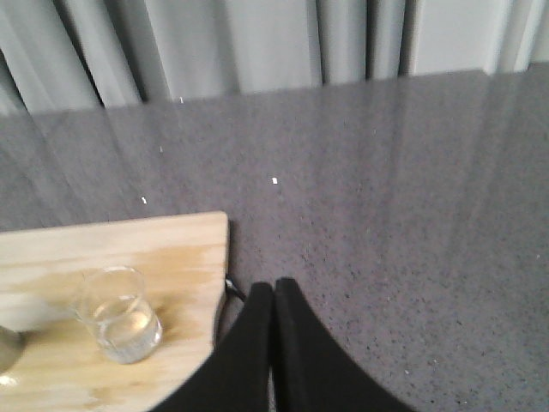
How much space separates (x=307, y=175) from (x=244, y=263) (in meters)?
0.15

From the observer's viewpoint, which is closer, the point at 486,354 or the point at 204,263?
the point at 486,354

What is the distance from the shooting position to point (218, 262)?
380 mm

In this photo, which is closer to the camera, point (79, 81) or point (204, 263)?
point (204, 263)

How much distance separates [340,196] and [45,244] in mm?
307

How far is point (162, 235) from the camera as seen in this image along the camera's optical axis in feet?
1.36

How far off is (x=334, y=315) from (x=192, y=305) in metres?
0.12

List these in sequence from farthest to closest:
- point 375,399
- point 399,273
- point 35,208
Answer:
point 35,208, point 399,273, point 375,399

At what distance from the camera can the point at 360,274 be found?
1.237 feet

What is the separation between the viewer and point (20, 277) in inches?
15.42

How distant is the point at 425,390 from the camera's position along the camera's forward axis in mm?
293

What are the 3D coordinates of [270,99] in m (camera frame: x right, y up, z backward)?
(-0.011, 0.152, -0.657)

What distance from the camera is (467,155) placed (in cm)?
49.6

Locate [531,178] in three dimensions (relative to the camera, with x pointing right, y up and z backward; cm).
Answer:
(27.2, 1.9, -45.4)

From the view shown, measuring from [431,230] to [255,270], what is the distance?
17.5 centimetres

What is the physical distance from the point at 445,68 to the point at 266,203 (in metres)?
0.41

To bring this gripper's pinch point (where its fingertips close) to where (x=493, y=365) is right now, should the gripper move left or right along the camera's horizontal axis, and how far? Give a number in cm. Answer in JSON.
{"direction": "right", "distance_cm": 15.4}

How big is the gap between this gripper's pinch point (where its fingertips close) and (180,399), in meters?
0.06

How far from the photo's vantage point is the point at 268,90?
68.9cm

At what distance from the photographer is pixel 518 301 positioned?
34.1cm

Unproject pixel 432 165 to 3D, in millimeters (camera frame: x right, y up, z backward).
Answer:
(180, 37, -489)

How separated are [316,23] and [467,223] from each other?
0.38 m

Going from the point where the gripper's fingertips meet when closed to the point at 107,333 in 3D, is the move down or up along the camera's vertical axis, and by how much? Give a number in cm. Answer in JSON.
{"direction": "down", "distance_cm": 6.0}

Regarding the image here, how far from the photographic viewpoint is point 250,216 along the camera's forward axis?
450 mm

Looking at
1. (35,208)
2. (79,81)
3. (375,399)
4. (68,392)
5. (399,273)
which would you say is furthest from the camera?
(79,81)

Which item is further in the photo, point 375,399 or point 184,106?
point 184,106

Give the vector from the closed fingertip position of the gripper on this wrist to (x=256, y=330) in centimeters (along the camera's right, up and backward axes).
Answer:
(-0.5, 0.4, 3.0)
